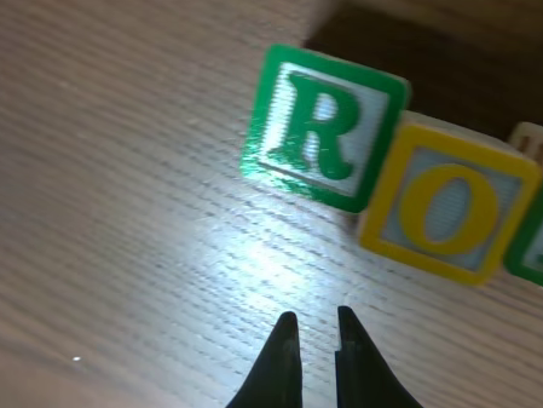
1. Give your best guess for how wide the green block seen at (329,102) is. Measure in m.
Roughly 0.029 m.
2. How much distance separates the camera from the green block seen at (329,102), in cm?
Roughly 8.0 cm from the viewpoint.
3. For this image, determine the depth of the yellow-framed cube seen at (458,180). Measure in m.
Somewhere near 0.079 m.
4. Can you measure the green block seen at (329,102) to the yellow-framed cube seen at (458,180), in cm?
Estimated: 3.1 cm.
